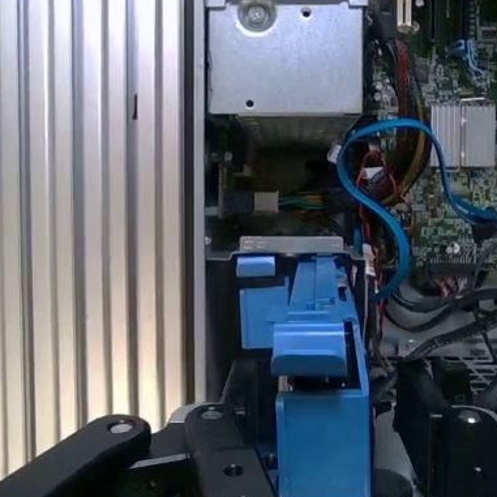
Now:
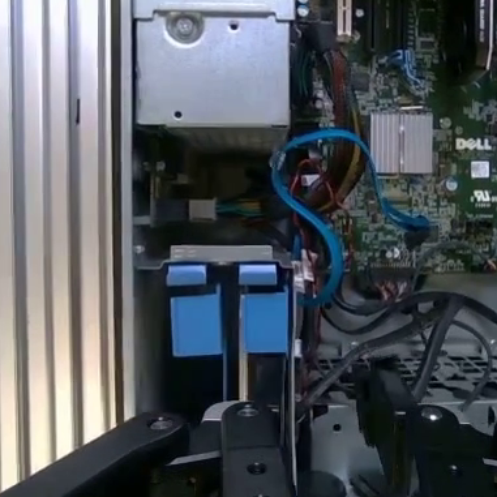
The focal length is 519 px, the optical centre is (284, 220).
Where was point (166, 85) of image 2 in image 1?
[238, 74]
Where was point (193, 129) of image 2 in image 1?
[263, 119]
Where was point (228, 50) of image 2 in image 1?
[301, 37]
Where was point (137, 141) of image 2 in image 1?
[208, 131]
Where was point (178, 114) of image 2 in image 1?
[249, 103]
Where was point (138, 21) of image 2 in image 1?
[211, 10]
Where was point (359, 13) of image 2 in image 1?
[419, 3]
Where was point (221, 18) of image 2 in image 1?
[293, 6]
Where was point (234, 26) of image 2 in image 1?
[306, 13]
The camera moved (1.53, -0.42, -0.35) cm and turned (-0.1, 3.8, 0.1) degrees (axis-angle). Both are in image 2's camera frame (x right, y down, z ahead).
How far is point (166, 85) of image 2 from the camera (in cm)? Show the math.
Same point in image 1: (238, 74)
Lens distortion: small
Corrected for the turn = (238, 74) rotated by (0.1, -3.8, -0.1) degrees = (203, 72)
Parallax in x = 203 - 166 = 37 px
Pixels from centre = 203 - 284 = -81 px
Depth = (focal length * move right - pixels from centre * move ahead) / parallax = (519 * 1.53 - (-81) * (-0.35)) / 37 = (794.07 - 28.35) / 37 = 765.72 / 37 = 20.7 cm
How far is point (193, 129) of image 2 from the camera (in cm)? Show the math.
Same point in image 1: (263, 119)
Lens distortion: small
Corrected for the turn = (263, 119) rotated by (0.1, -3.8, -0.1) degrees = (228, 118)
Parallax in x = 228 - 193 = 35 px
Pixels from centre = 228 - 284 = -56 px
Depth = (focal length * move right - pixels from centre * move ahead) / parallax = (519 * 1.53 - (-56) * (-0.35)) / 35 = (794.07 - 19.6) / 35 = 774.47 / 35 = 22.1 cm
